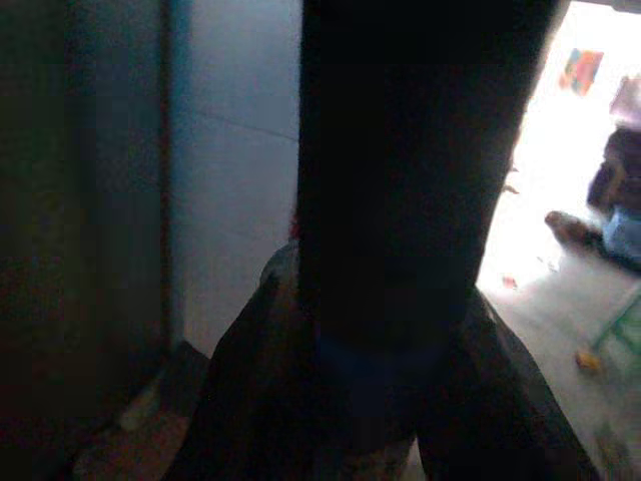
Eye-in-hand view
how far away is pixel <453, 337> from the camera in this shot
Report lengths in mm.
Looks like 65 millimeters.
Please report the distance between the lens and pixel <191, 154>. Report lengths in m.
Around 0.897 meters.
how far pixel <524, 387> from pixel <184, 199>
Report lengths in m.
It's about 0.936 meters.
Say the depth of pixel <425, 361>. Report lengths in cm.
Its depth is about 6.5 centimeters.
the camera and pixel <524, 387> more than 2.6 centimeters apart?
yep
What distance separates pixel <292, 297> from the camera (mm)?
Pixel <292, 297> sits about 67 millimeters away.
